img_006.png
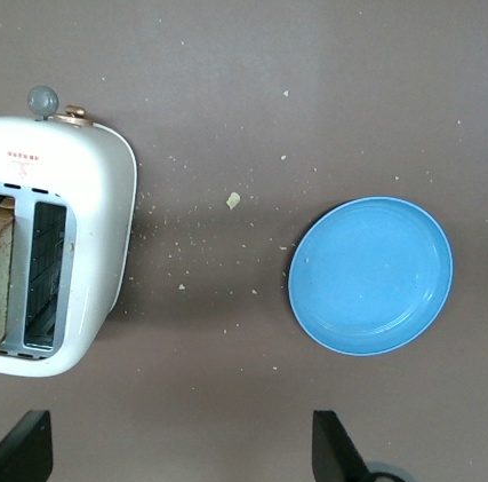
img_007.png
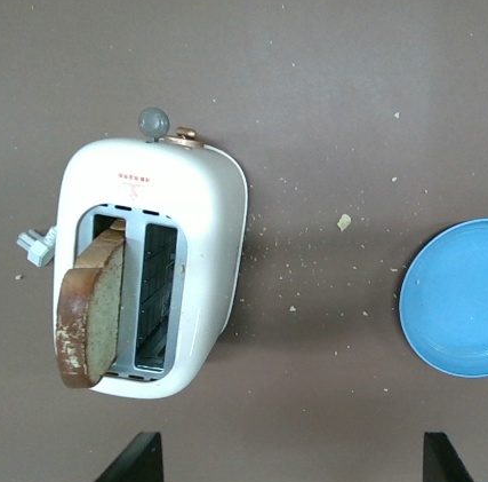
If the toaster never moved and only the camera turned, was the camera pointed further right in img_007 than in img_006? no
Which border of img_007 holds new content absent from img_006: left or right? left
